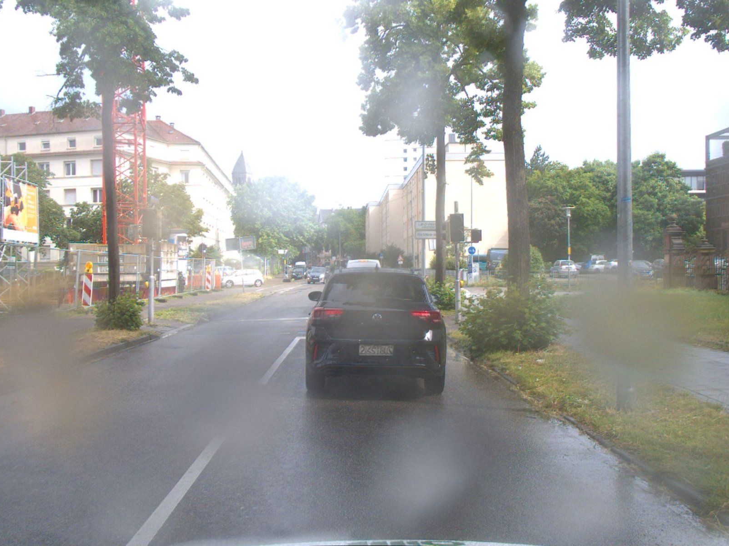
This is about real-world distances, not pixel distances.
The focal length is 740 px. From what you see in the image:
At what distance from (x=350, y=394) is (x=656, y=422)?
133 inches

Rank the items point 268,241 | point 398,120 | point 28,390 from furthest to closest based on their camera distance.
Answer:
1. point 268,241
2. point 398,120
3. point 28,390

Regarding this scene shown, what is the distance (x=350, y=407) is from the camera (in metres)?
8.47

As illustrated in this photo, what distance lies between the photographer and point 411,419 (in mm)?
8303

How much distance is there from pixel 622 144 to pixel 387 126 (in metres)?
19.9

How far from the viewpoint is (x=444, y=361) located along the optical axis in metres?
8.71

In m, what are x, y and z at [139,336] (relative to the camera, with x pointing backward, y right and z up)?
(-16.65, -5.09, -1.36)

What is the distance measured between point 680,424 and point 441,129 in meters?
18.2

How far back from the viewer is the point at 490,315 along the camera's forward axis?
12947 millimetres

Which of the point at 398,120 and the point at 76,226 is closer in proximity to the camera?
the point at 398,120

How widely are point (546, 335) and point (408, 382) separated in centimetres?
489

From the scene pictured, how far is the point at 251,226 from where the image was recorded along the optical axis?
7940 cm

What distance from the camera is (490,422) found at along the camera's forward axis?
8450mm

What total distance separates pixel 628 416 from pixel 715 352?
5.25 metres

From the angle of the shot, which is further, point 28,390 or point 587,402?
point 28,390

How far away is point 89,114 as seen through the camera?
17306 millimetres

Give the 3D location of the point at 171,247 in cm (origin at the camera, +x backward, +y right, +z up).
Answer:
(-4423, -1157, 144)

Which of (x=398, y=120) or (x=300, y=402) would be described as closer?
(x=300, y=402)

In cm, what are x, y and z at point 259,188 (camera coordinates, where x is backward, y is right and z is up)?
(-7825, -1121, 860)

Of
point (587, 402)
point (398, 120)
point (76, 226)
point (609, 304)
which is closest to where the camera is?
point (587, 402)

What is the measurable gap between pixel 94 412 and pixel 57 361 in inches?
168

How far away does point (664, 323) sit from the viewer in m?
16.3

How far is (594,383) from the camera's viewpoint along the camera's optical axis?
9.35 meters
